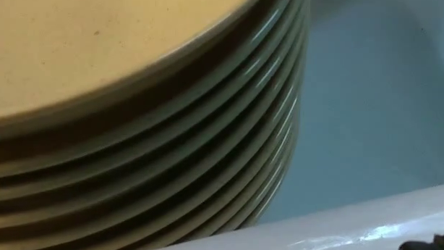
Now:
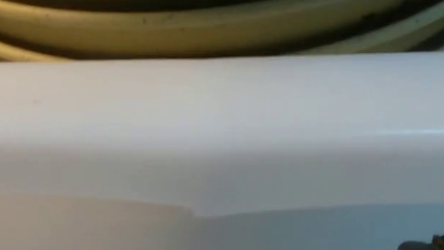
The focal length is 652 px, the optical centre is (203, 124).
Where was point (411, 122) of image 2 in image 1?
out of view
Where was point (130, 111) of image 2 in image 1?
out of view
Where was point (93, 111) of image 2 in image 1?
out of view
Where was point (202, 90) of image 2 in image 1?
out of view
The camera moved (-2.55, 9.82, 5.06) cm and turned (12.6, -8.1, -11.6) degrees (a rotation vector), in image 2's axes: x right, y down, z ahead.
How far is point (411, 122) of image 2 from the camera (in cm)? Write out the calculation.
Same point in image 1: out of view, so can't triangulate
Depth ~ 12.2 cm
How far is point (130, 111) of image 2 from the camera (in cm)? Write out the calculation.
Same point in image 1: out of view, so can't triangulate
Depth ~ 12.9 cm
